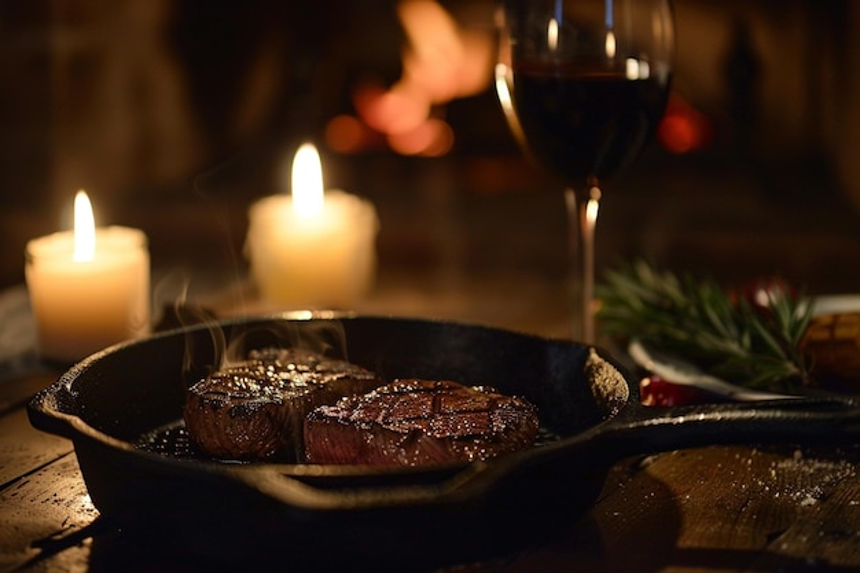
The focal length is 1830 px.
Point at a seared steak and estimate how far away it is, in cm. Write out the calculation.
Location: (418, 426)
Opposite edges: (305, 432), (536, 418)
Apparent size = √((536 - 305)² + (432 - 418)²) = 231 px
Real size ≈ 10.3 cm
Distance from the camera = focal length × real size / apparent size = 1830 × 10.3 / 231 = 81.6 cm
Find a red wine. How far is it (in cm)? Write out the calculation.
Location: (585, 117)
Opposite edges: (514, 107), (655, 125)
Apparent size = √((655 - 514)² + (125 - 107)²) = 142 px
Real size ≈ 7.5 cm
Distance from the camera = focal length × real size / apparent size = 1830 × 7.5 / 142 = 96.7 cm
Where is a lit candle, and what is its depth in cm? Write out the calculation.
Location: (88, 286)
Opposite edges: (73, 360), (88, 198)
Apparent size = √((88 - 73)² + (360 - 198)²) = 163 px
Real size ≈ 9.8 cm
Distance from the camera = focal length × real size / apparent size = 1830 × 9.8 / 163 = 110.0 cm
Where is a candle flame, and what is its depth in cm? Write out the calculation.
Location: (308, 182)
Opposite edges: (307, 143), (308, 216)
Apparent size = √((308 - 307)² + (216 - 143)²) = 73 px
Real size ≈ 5.0 cm
Distance from the camera = focal length × real size / apparent size = 1830 × 5.0 / 73 = 125.3 cm
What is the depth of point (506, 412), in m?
0.828
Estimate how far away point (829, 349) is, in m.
0.950
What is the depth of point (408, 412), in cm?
82.4
